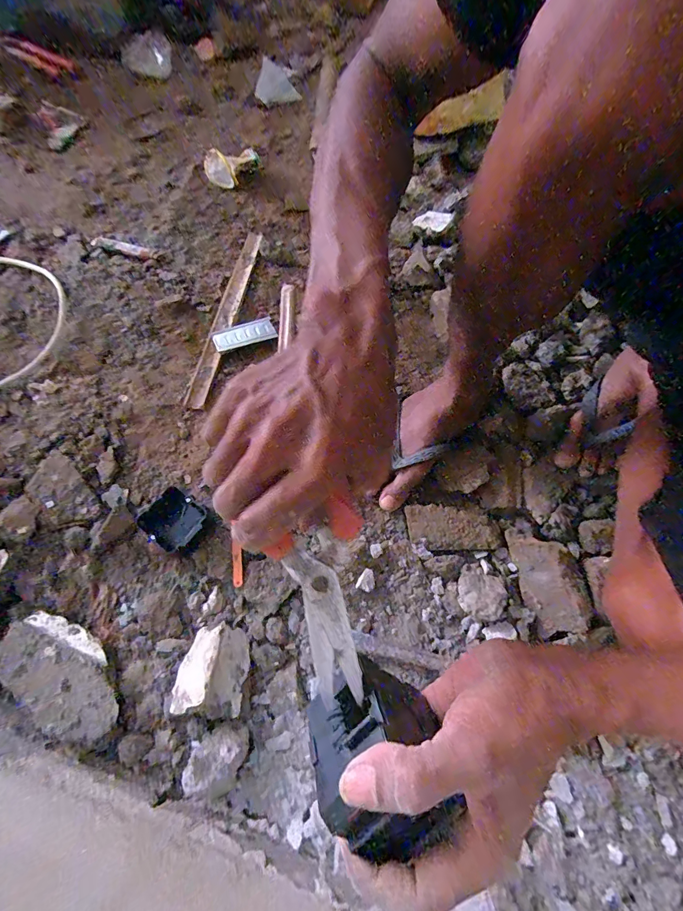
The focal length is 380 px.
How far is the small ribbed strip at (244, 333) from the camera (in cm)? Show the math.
Endpoints: (213, 343), (274, 327)
Physical size ≈ 10.2 cm
Apparent size = √((274 - 213)² + (343 - 327)²) = 63 px
Distance from the camera = focal length · physical size / apparent size = 380 · 10.2 / 63 = 61.5 cm
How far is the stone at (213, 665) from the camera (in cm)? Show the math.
Endpoints: (222, 622), (222, 719)
Physical size ≈ 10.9 cm
Apparent size = 719 - 622 = 97 px
Distance from the camera = focal length · physical size / apparent size = 380 · 10.9 / 97 = 42.7 cm
